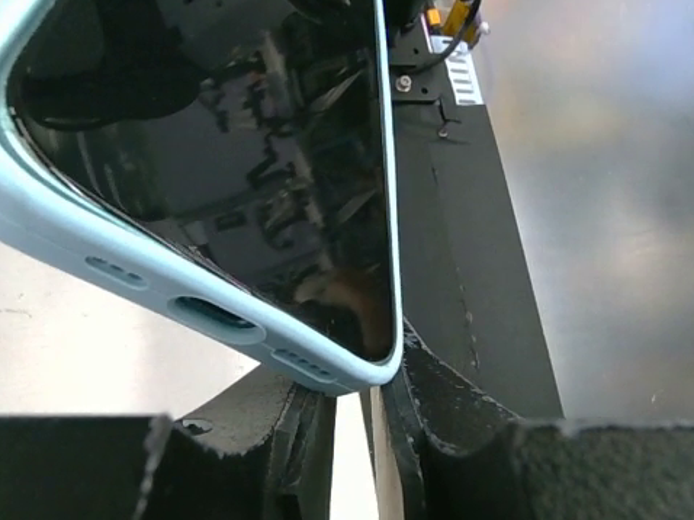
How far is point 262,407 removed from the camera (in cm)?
8.2

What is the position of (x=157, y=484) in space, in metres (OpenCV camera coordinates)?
(-0.011, 0.013, 0.032)

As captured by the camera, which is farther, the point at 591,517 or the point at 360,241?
the point at 360,241

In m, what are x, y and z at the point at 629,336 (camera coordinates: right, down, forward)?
(0.245, 0.066, 0.489)

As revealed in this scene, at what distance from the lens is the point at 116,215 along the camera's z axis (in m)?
0.066

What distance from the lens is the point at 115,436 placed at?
3.4 cm

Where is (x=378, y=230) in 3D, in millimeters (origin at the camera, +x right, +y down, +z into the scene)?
(6, -6, 115)

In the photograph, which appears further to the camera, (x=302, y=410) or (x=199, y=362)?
(x=199, y=362)

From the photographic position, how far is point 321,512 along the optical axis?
10.2cm

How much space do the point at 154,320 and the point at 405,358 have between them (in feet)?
1.024

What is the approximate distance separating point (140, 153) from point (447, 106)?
455 mm

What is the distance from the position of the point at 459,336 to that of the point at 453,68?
24.5 cm

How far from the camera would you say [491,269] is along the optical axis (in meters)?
0.467

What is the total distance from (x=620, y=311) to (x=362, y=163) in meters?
0.444

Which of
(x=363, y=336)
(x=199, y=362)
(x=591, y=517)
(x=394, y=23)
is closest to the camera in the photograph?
(x=591, y=517)

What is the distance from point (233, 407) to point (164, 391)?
313mm

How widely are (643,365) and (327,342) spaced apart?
1.580ft

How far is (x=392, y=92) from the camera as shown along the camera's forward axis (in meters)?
0.480

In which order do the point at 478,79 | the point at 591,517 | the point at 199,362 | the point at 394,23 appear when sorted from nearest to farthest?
1. the point at 591,517
2. the point at 199,362
3. the point at 394,23
4. the point at 478,79

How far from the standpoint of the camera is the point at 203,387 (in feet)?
1.241

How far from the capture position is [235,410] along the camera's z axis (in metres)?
0.081

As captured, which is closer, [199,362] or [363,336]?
[363,336]

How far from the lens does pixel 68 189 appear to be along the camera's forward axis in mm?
62
